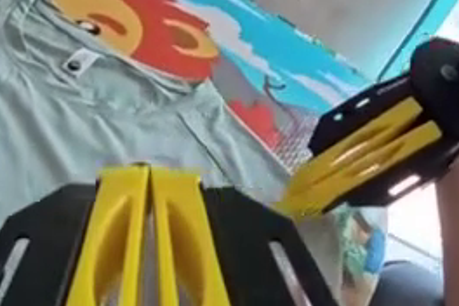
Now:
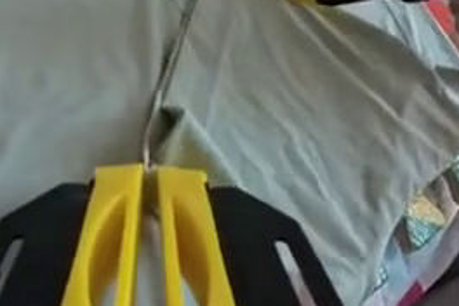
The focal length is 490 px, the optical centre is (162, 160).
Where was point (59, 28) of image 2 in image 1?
out of view
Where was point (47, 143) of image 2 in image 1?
out of view
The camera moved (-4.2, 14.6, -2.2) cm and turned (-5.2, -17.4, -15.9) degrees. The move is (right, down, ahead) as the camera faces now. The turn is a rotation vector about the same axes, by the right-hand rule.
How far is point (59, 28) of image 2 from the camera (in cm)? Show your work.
Same point in image 1: out of view, so can't triangulate
Depth by eye: about 30.6 cm
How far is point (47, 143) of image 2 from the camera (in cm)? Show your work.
Same point in image 1: out of view, so can't triangulate
Depth by eye: about 25.4 cm
